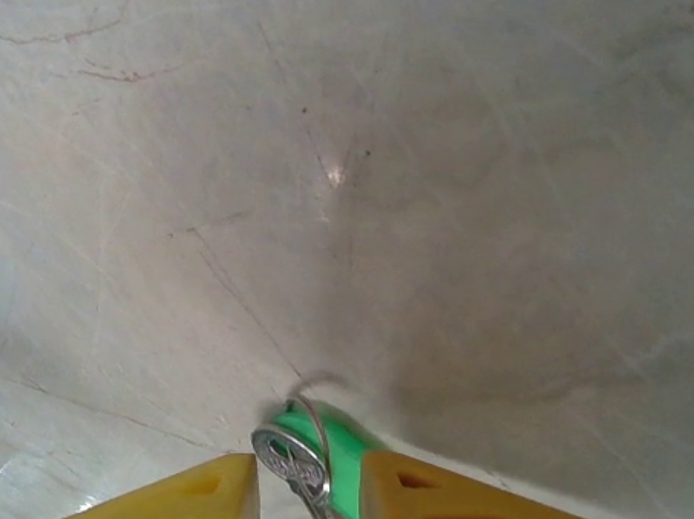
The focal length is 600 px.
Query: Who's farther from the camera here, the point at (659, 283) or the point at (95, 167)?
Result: the point at (95, 167)
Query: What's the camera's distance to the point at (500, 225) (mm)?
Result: approx. 68 mm
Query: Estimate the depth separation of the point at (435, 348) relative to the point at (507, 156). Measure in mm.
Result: approx. 20 mm
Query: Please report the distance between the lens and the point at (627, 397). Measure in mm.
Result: approx. 75 mm
